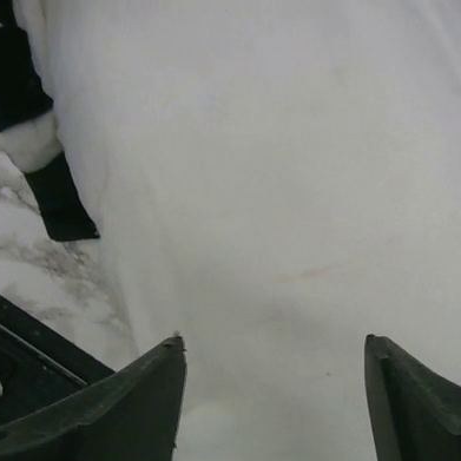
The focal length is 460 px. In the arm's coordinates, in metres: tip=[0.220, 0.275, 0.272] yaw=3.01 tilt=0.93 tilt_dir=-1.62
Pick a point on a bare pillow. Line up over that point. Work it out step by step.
Bare pillow: pixel (362, 212)
Spot straight below the gripper: (300, 337)
Error right in the picture ≈ 0.030 m
Error up in the picture ≈ 0.056 m
Picture right, in the arm's axes = (cos(yaw), sin(yaw)) = (cos(3.01), sin(3.01)) = (-0.991, 0.131)
Picture up, in the arm's axes = (-sin(yaw), cos(yaw)) = (-0.131, -0.991)
Move = error right × picture right + error up × picture up = 0.030 × (-0.991, 0.131) + 0.056 × (-0.131, -0.991) = (-0.037, -0.052) m
Goal = tip + move = (0.220, 0.275) + (-0.037, -0.052) = (0.183, 0.223) m
Distance to move = √((-0.037)² + (-0.052)²) = 0.064 m
Already lined up (within 0.02 m)? 0.064 ≥ 0.02, so no
